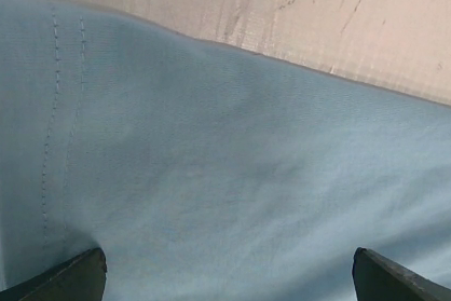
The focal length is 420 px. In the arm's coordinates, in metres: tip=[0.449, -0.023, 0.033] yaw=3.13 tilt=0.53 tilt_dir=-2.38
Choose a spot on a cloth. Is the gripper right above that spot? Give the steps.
Cloth: pixel (240, 138)
Where the gripper would land: (213, 238)
Gap right in the image: about 0.011 m
Gap up in the image: about 0.038 m
Image right, in the arm's axes = (cos(yaw), sin(yaw)) = (cos(3.13), sin(3.13)) = (-1.000, 0.012)
Image up, in the arm's axes = (-sin(yaw), cos(yaw)) = (-0.012, -1.000)
Move = gap right * image right + gap up * image up = 0.011 * (-1.000, 0.012) + 0.038 * (-0.012, -1.000) = (-0.011, -0.038) m
Target = tip + move = (0.449, -0.023) + (-0.011, -0.038) = (0.438, -0.061) m
Length of the move = sqrt((-0.011)^2 + (-0.038)^2) = 0.040 m
Lined up (within 0.02 m)? 0.040 >= 0.02, so no
